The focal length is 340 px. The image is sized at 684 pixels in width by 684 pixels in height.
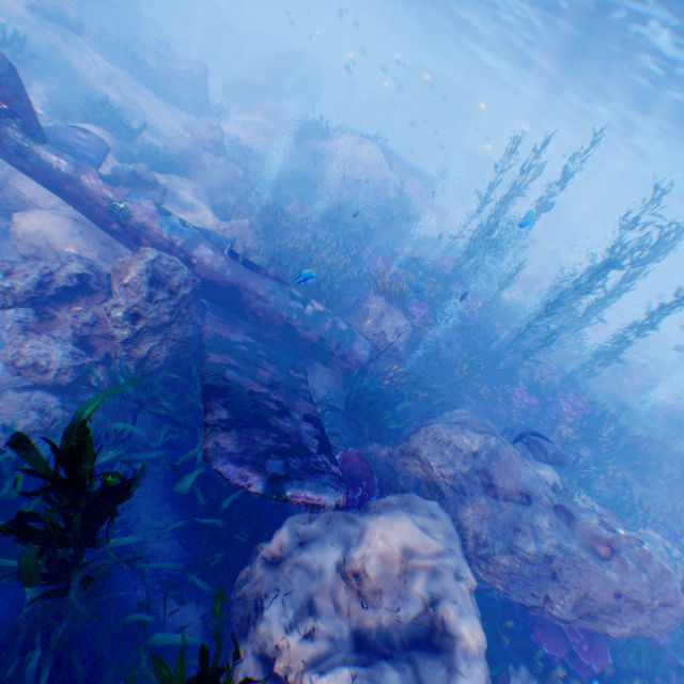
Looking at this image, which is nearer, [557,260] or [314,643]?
[314,643]

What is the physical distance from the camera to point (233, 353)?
23.6ft

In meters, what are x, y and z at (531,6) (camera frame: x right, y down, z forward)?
(9.66, -17.05, 17.41)

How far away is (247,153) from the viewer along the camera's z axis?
19.3m

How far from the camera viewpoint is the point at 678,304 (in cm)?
1201

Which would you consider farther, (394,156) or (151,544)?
(394,156)

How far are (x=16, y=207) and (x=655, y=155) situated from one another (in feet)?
135

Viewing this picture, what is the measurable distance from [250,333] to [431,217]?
963 inches

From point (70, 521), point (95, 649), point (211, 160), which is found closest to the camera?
point (70, 521)

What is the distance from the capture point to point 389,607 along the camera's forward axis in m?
4.55

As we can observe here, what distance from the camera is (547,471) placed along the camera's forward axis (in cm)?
1080

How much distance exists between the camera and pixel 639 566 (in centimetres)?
656

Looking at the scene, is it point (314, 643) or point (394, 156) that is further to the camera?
point (394, 156)

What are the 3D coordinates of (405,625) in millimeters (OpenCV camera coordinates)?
(837, 3737, 4504)

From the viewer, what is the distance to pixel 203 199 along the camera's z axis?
12125 mm

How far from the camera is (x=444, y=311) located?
14.5 meters

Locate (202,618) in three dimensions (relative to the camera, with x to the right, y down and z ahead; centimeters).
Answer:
(-191, 379, 469)

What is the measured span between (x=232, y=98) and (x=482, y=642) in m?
35.1

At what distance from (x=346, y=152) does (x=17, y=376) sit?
20090mm

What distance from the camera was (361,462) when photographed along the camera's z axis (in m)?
6.80

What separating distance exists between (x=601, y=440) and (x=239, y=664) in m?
13.6

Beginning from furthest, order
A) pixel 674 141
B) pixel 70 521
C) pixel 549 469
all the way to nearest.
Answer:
1. pixel 674 141
2. pixel 549 469
3. pixel 70 521

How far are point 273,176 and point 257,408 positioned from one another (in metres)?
17.1
